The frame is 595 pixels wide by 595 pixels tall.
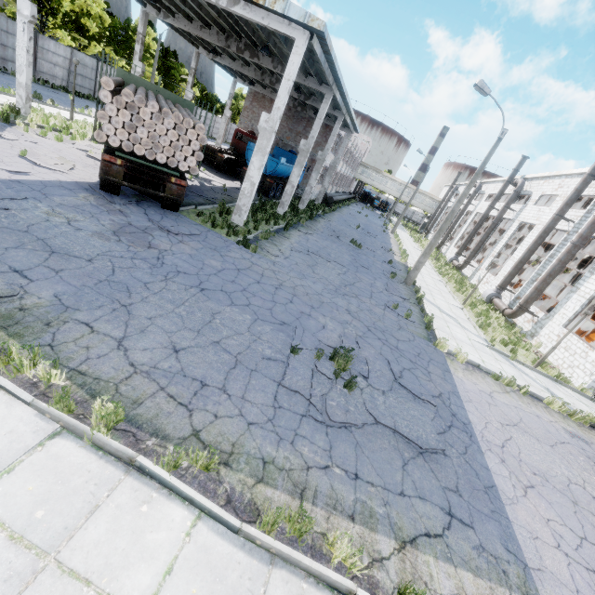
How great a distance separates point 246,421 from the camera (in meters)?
4.93

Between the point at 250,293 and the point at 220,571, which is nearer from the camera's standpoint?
the point at 220,571

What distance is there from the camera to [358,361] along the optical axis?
7.93 metres

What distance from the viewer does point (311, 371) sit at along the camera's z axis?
682cm

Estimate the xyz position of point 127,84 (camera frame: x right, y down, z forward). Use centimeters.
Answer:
(-751, -944, 1316)

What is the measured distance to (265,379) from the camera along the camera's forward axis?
596cm

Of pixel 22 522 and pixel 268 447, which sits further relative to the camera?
pixel 268 447

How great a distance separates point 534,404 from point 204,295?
38.2ft

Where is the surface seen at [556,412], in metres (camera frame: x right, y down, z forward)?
(9.26, 4.11, 10.64)

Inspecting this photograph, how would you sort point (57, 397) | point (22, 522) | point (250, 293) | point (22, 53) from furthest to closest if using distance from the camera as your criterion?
point (22, 53)
point (250, 293)
point (57, 397)
point (22, 522)

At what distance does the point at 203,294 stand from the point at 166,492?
4.89 m

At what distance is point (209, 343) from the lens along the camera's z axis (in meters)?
6.20

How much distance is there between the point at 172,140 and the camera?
1027 centimetres

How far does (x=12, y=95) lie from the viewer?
1789 centimetres

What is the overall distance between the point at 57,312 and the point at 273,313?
4751 mm

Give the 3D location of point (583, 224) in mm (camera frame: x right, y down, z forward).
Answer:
(18543, -4734, 19297)

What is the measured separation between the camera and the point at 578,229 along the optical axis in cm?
1948

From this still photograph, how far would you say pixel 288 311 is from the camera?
8.84 m

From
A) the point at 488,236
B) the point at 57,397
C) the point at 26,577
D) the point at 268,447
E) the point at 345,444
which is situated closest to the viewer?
the point at 26,577

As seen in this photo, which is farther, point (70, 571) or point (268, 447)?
point (268, 447)

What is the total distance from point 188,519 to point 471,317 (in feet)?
60.7

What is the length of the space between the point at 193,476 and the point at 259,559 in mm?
1226

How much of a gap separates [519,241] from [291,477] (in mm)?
72056
